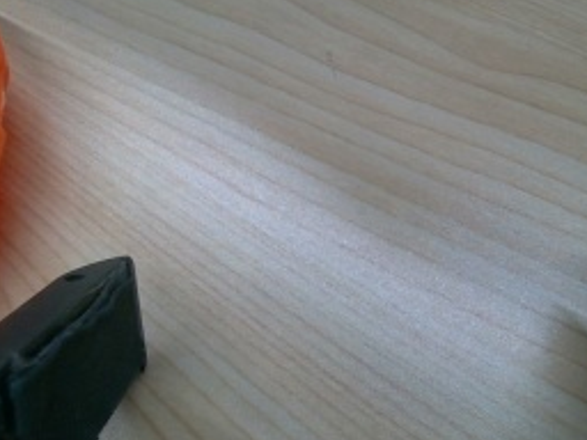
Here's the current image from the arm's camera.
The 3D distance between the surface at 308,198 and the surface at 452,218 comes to thirty-three millimetres.
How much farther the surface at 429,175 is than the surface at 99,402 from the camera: forty-three millimetres.
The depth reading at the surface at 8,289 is one hundred nine millimetres.
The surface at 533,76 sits one hundred twenty-six millimetres from the camera.
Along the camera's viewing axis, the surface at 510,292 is ninety-nine millimetres out.
